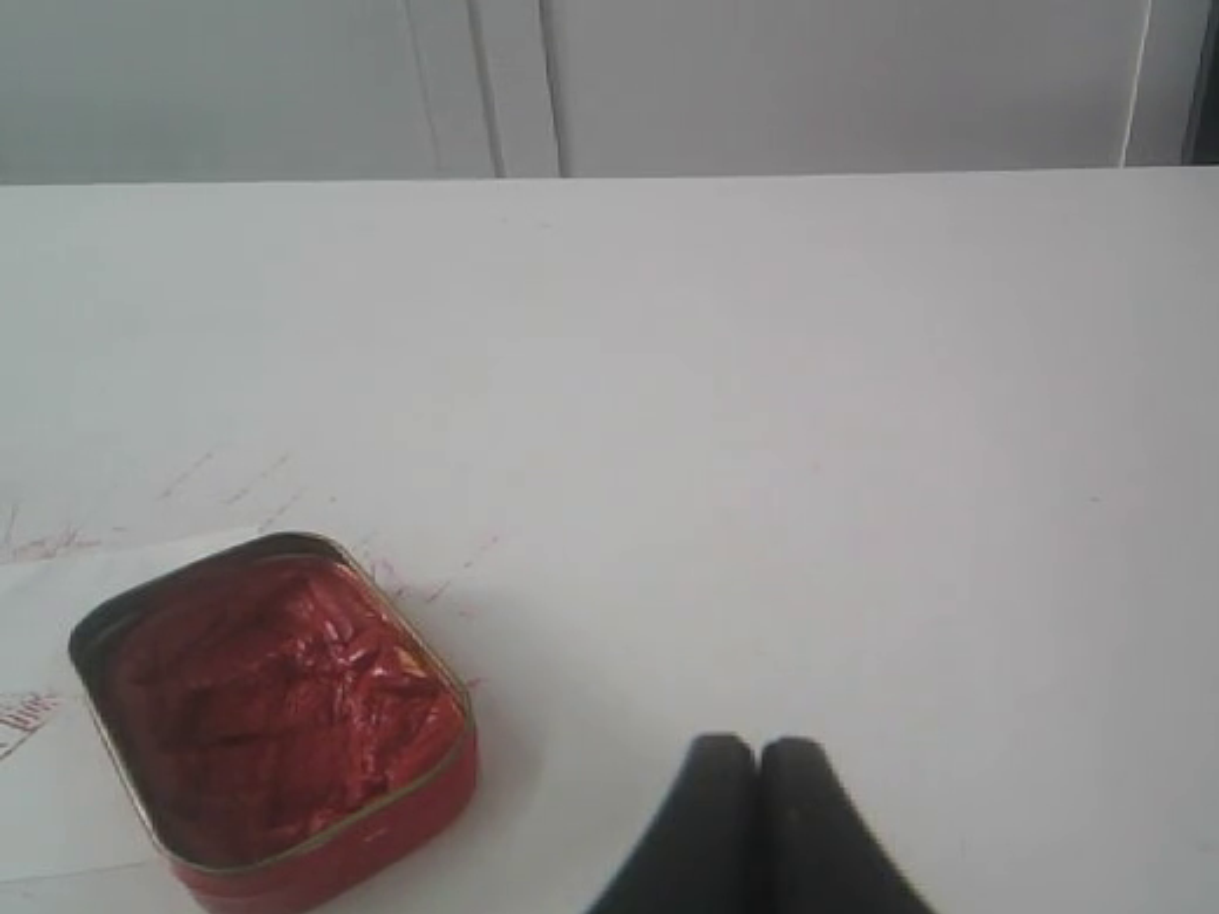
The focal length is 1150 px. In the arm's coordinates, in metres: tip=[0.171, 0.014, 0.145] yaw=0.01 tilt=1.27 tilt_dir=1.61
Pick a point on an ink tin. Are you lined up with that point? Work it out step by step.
Ink tin: pixel (261, 720)
Going straight down, the gripper lands: below the image
Gap right in the image: about -0.137 m
Gap up in the image: about 0.137 m
Image right, in the arm's axes = (cos(yaw), sin(yaw)) = (cos(0.01), sin(0.01)) = (1.000, 0.010)
Image up, in the arm's axes = (-sin(yaw), cos(yaw)) = (-0.010, 1.000)
Move = gap right * image right + gap up * image up = -0.137 * (1.000, 0.010) + 0.137 * (-0.010, 1.000) = (-0.138, 0.136) m
New position = tip + move = (0.171, 0.014) + (-0.138, 0.136) = (0.033, 0.150) m
Length of the move = sqrt((-0.138)^2 + 0.136^2) = 0.194 m
Lined up (within 0.02 m)? 0.194 >= 0.02, so no
